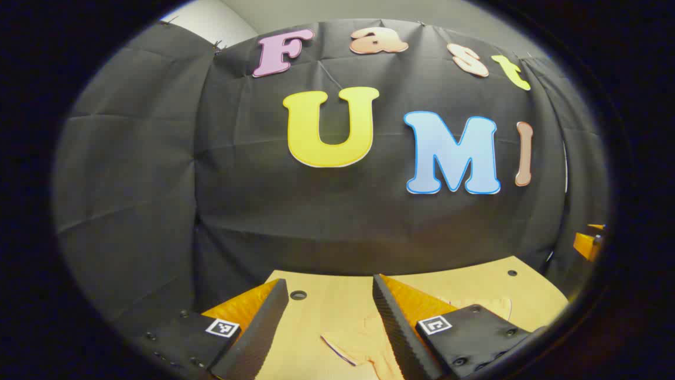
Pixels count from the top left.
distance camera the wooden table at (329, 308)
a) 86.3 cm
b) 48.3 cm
b
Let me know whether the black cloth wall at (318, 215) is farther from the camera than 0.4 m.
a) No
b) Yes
b
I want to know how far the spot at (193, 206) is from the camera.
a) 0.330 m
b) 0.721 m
b
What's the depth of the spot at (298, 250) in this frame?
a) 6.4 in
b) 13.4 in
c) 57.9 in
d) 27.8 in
d
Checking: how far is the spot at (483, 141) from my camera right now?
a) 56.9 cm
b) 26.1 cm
a
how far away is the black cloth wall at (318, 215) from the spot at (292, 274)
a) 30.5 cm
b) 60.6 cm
a
